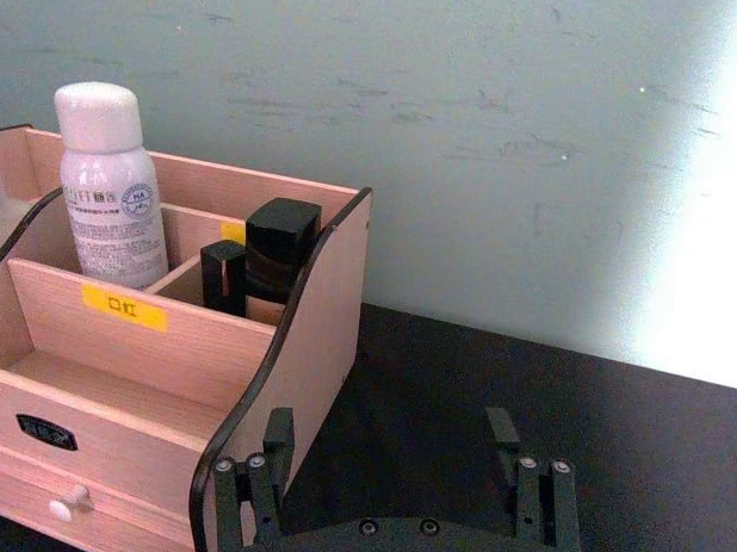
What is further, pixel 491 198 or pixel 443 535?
pixel 491 198

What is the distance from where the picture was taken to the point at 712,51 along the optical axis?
0.952ft

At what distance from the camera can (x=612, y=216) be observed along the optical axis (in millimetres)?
350

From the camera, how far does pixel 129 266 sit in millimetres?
247

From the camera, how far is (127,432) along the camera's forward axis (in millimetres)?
179

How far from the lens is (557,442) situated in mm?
304

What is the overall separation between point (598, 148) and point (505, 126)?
0.219 feet

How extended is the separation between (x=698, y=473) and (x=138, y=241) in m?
0.361

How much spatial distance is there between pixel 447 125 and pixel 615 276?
6.99 inches

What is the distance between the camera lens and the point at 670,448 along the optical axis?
0.309 metres

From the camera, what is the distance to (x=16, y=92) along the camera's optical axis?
44.7 cm

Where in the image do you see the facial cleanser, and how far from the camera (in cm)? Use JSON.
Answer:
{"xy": [109, 185], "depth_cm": 22.5}

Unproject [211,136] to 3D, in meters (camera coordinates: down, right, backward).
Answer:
(-0.123, -0.138, -0.411)

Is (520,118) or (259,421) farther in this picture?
(520,118)

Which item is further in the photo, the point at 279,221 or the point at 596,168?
the point at 596,168

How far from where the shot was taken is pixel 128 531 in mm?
225

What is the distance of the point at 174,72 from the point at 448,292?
302 millimetres

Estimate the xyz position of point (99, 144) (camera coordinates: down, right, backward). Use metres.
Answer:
(-0.062, -0.127, -0.219)
